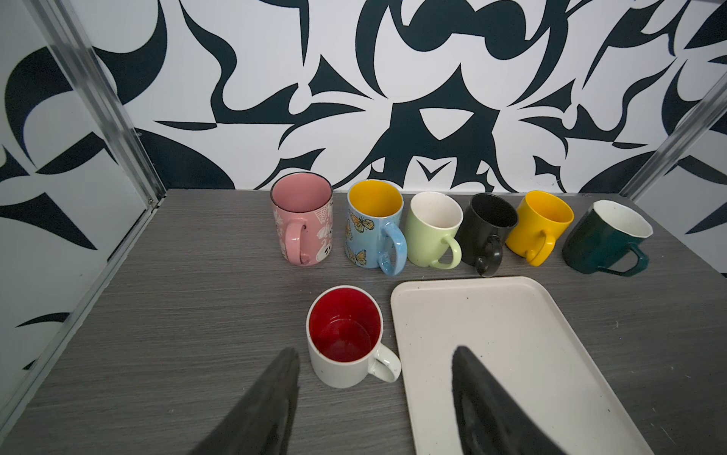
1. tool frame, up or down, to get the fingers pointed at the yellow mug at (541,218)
Down.
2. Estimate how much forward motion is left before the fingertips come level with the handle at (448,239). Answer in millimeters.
255 millimeters.
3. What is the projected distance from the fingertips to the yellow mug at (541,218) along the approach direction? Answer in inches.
12.3 inches.
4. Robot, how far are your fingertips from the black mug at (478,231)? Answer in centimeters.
36.8 centimeters.
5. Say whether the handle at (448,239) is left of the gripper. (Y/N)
N.
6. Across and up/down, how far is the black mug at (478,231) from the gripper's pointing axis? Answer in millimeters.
177 millimeters to the right; 119 millimeters down.
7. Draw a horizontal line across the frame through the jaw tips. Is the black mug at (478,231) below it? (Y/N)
N.
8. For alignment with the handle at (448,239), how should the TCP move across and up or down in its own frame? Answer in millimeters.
113 millimeters to the right; 105 millimeters down.
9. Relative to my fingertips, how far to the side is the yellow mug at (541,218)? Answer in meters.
0.284 meters to the right.
